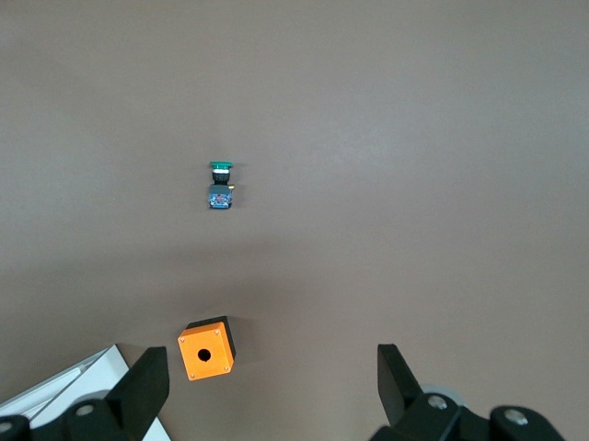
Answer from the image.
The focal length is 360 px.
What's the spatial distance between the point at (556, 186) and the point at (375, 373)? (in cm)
approx 46.9 centimetres
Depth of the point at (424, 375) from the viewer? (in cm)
Around 66.2 centimetres.
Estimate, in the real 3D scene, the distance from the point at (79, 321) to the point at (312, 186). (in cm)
49.4 centimetres or so.
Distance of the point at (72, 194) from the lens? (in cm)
About 62.8 centimetres from the camera.
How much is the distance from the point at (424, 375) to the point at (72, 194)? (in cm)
approx 72.3 centimetres
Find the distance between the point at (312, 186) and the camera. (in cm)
It's 62.6 centimetres away.
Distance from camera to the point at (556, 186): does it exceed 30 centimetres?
Yes.
